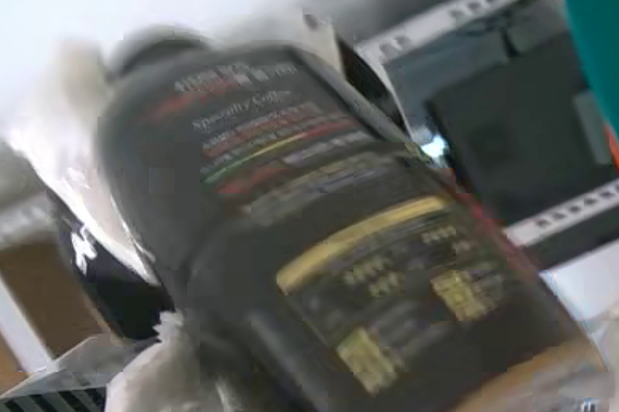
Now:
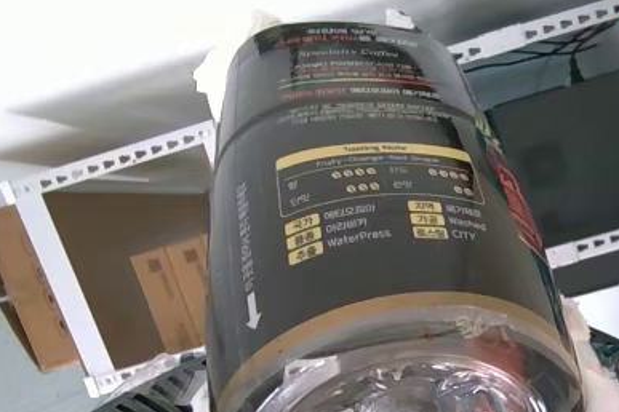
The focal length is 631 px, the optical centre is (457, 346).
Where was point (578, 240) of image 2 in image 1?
[535, 215]
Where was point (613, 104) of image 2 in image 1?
[551, 74]
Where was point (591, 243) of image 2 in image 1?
[550, 217]
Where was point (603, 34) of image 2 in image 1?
[531, 4]
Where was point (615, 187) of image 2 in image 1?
[566, 158]
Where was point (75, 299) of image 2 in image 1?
[38, 354]
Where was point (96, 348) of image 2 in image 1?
hidden
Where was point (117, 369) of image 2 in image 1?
out of view
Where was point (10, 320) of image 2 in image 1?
out of view
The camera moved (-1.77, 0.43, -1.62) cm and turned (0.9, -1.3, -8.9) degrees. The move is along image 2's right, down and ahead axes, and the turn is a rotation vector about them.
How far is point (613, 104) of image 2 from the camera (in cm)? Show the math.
Match in image 1: (551, 74)
Lens distortion: small
Without the rotation = (551, 74) rotated by (-0.9, 1.3, 8.9) degrees = (605, 103)
Shift in x = 605 − 613 = -8 px, too small to triangulate
Estimated depth ≈ 107.2 cm
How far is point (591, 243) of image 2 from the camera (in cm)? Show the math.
Match in image 1: (550, 217)
Lens distortion: small
Without the rotation = (550, 217) rotated by (-0.9, 1.3, 8.9) degrees = (582, 244)
Shift in x = 582 − 591 = -9 px, too small to triangulate
Estimated depth ≈ 107.9 cm
